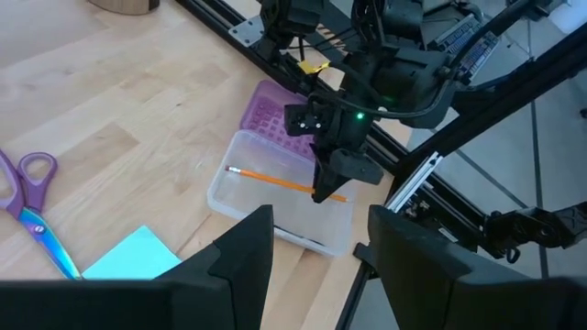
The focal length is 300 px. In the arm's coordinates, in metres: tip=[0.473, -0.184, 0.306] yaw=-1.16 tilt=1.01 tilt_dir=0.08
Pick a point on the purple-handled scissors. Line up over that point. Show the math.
Purple-handled scissors: pixel (23, 204)
Spot straight below the gripper: (181, 314)
Offset right in the picture ≈ -0.186 m
Offset up in the picture ≈ 0.095 m
Picture right, in the arm's axes = (cos(yaw), sin(yaw)) = (cos(-1.16), sin(-1.16)) = (0.399, -0.917)
Picture up, in the arm's axes = (-sin(yaw), cos(yaw)) = (0.917, 0.399)
Move = offset right × picture right + offset up × picture up = -0.186 × (0.399, -0.917) + 0.095 × (0.917, 0.399) = (0.013, 0.208) m
New position = tip + move = (0.473, -0.184) + (0.013, 0.208) = (0.486, 0.024) m
Length of the move = √(0.013² + 0.208²) = 0.208 m
Already lined up (within 0.02 m)? 0.208 ≥ 0.02, so no
